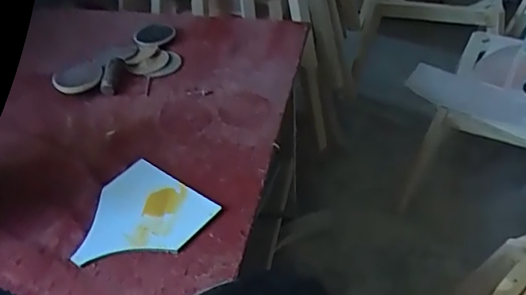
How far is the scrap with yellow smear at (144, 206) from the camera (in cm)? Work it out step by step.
Edge pixels: (144, 159), (79, 266)
True span ≈ 18.8 cm
Span in the image = √((144 − 79)² + (266 − 159)²) = 125 px
Focal length ≈ 530 px
Distance from the camera = focal length × true span / span in the image = 530 × 18.8 / 125 = 79.7 cm
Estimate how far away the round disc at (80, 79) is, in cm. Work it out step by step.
Edge pixels: (53, 86), (102, 67)
True span ≈ 10.3 cm
Span in the image = √((102 − 53)² + (86 − 67)²) = 53 px
Distance from the camera = focal length × true span / span in the image = 530 × 10.3 / 53 = 103.0 cm
